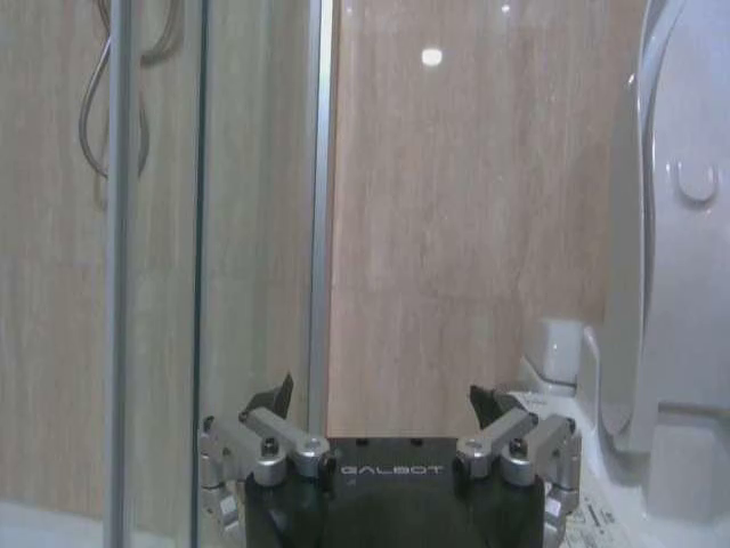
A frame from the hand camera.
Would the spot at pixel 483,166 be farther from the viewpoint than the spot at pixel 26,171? No.
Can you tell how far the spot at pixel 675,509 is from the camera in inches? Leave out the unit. 13.8
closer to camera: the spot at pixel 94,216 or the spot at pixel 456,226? spot at pixel 456,226
